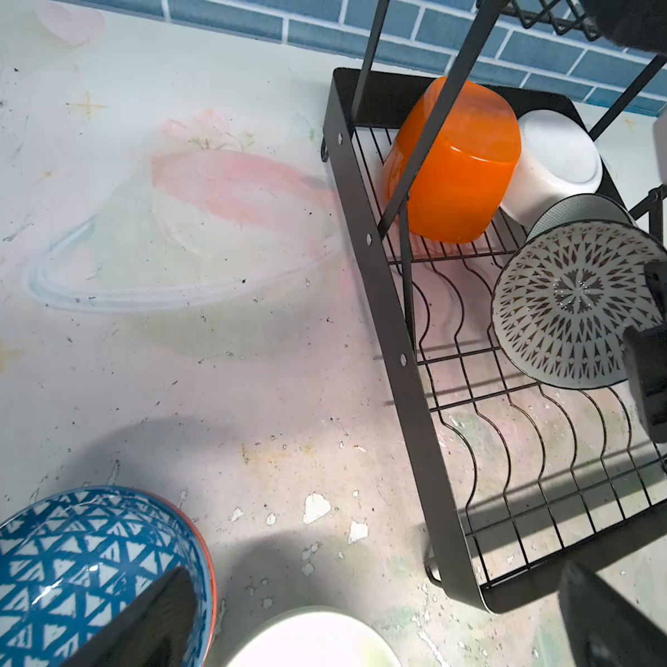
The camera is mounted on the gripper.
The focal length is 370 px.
<question>Which side would I find the blue-and-white bowl @ (50, 577) on relative to my fingers, left or right?
(A) right
(B) left</question>
<answer>(B) left</answer>
<question>What's the approach-axis offset to the blue-and-white bowl @ (50, 577) from the fingertips?
(A) 4.1 cm
(B) 6.6 cm</question>
<answer>(B) 6.6 cm</answer>
<question>Before grasping, in my camera's picture, do I need to go up or down to point straight at the blue-and-white bowl @ (50, 577)?
(A) up
(B) down</question>
<answer>(B) down</answer>
